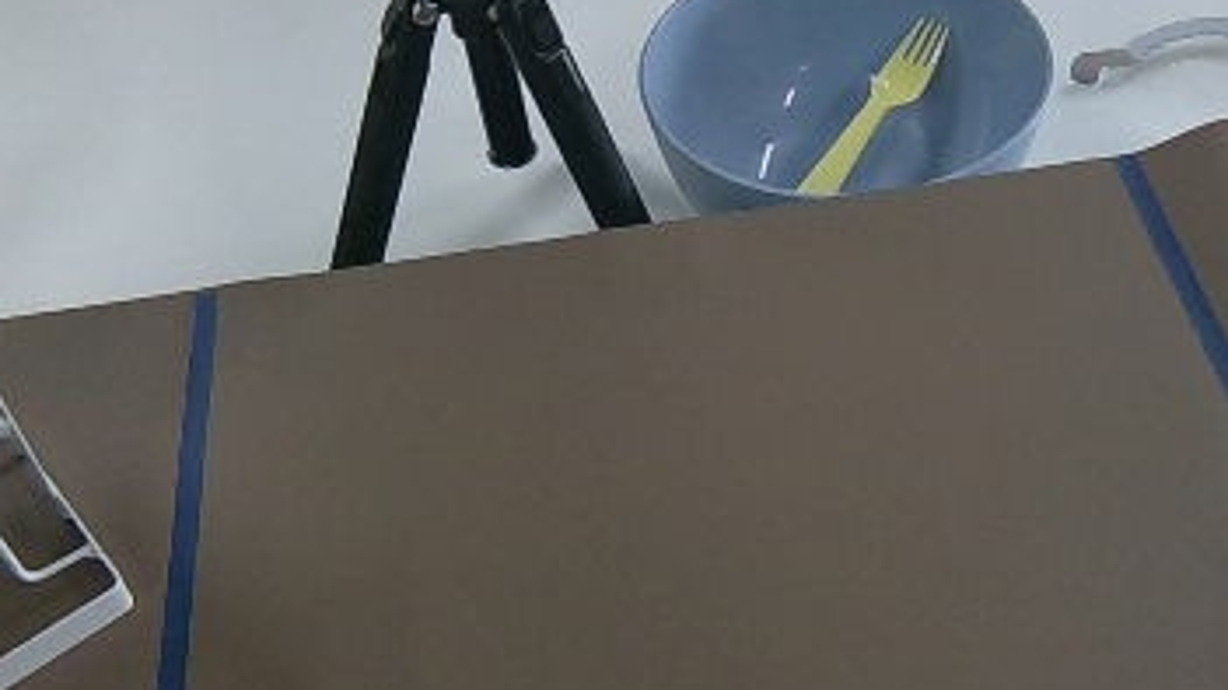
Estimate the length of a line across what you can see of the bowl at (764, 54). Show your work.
Real span ≈ 19.6 cm
Edges: (641, 96), (1047, 43)
Span in the image = sqrt((1047 - 641)^2 + (96 - 43)^2) = 409 px
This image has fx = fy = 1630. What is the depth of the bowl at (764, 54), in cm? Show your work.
Distance from the camera = focal length * real span / span in the image = 1630 * 19.6 / 409 = 78.1 cm
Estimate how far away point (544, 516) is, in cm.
59.5
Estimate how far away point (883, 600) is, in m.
0.56
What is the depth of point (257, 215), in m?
0.86
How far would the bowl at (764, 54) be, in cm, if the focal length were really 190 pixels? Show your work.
Distance from the camera = focal length * real span / span in the image = 190 * 19.6 / 409 = 9.1 cm
